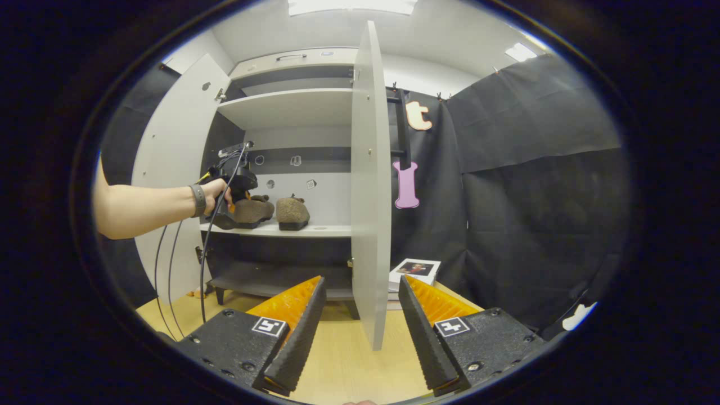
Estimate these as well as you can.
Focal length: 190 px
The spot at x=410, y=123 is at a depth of 97.6 centimeters.
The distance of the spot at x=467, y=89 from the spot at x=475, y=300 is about 162.1 centimeters.
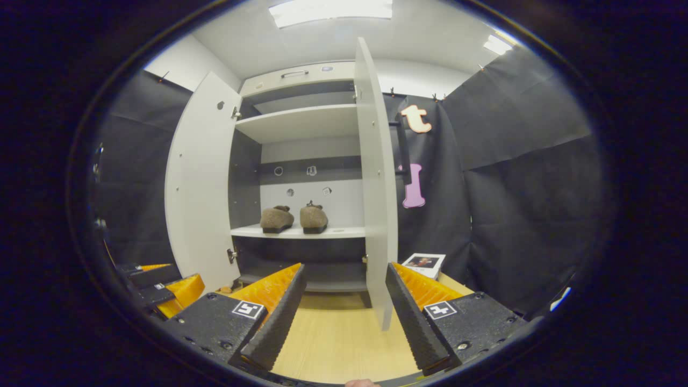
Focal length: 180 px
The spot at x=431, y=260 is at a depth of 62.2 centimeters.
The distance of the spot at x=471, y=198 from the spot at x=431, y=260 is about 59.8 centimeters.
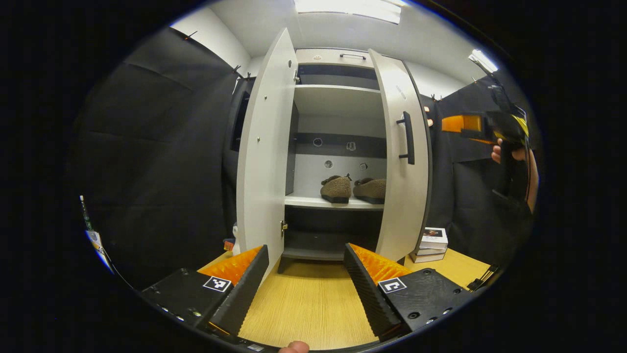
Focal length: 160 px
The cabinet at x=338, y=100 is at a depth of 55.6 centimeters.
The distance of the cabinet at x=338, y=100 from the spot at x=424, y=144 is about 38.5 centimeters.
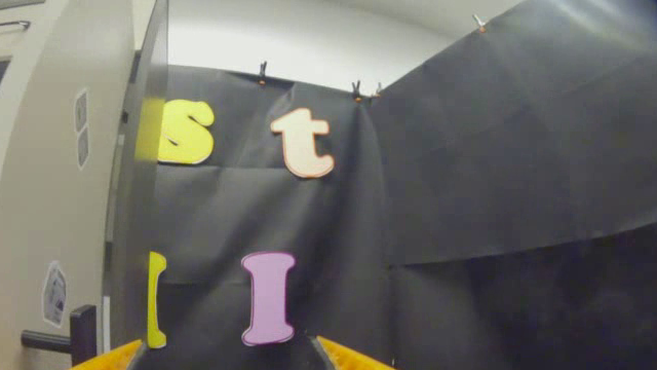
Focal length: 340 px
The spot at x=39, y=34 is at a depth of 9.7 centimeters.
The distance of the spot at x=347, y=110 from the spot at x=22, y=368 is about 117.5 centimeters.
